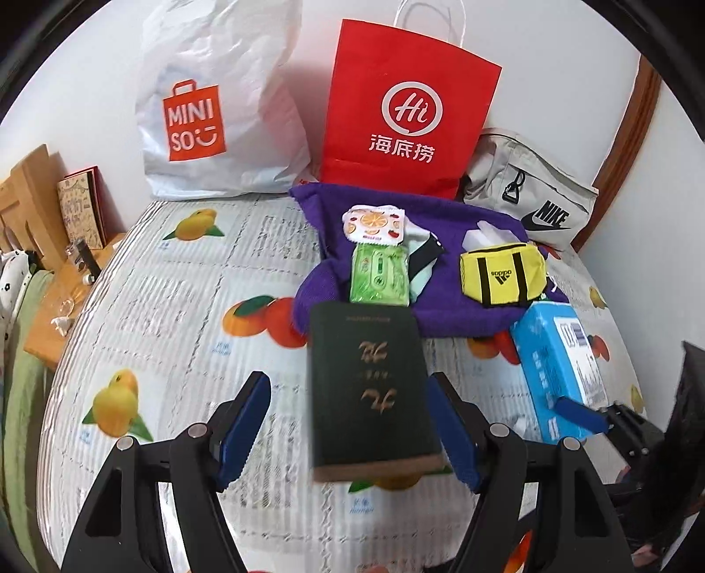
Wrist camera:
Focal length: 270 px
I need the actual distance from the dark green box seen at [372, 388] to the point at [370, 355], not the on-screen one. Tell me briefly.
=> Around 2.2 centimeters, point to point.
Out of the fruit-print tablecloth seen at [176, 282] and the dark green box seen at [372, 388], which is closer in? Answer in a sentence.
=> The closer one is the dark green box.
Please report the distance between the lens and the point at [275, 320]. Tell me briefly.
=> Maybe 24.2 centimeters.
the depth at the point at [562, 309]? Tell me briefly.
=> Maybe 24.2 centimeters.
